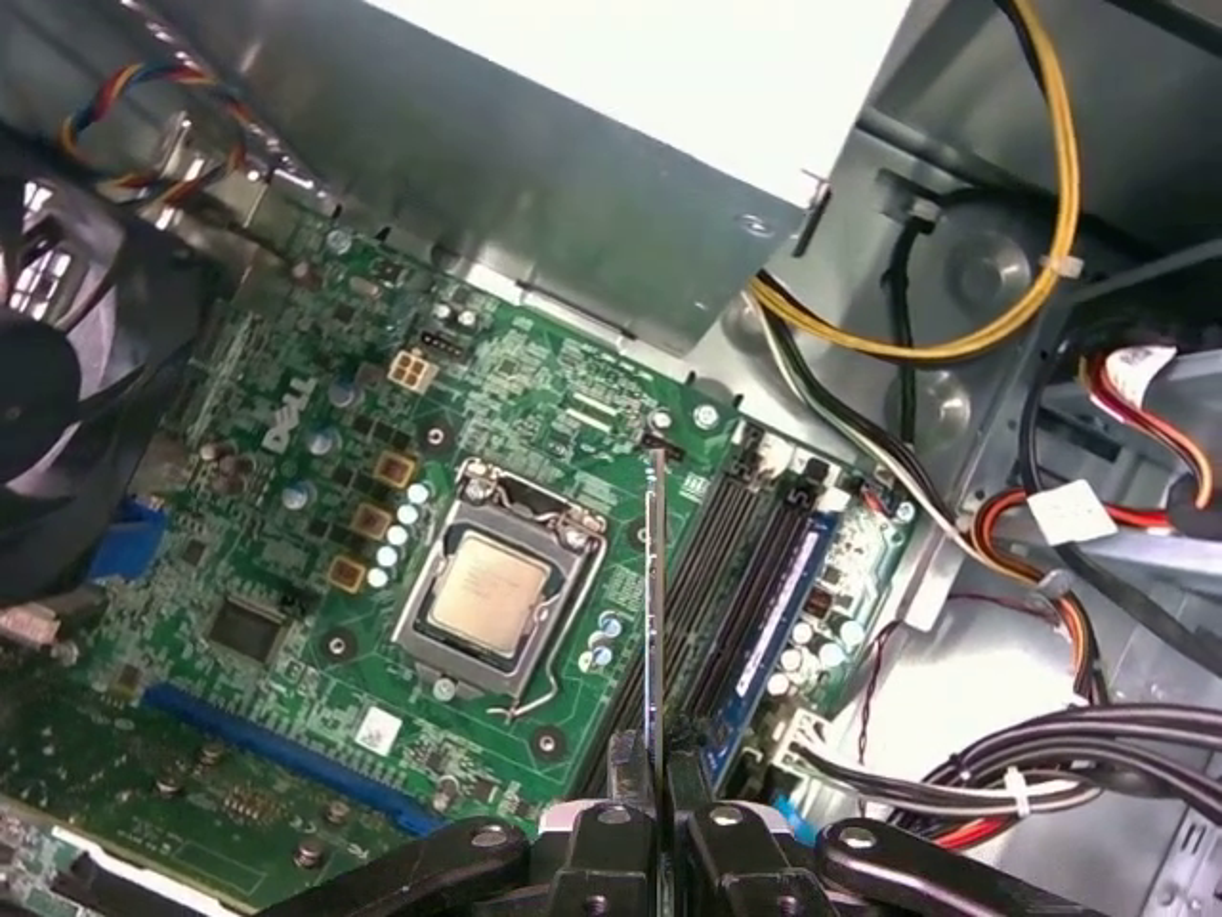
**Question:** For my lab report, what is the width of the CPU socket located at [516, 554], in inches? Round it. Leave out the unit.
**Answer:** 2

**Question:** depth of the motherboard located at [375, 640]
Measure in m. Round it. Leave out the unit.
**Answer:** 0.25

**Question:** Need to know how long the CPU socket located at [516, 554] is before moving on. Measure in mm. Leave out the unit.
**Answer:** 71

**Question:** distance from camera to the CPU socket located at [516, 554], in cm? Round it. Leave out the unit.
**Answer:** 24

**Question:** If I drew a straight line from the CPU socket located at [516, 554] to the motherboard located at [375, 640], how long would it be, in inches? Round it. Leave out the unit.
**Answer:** 2

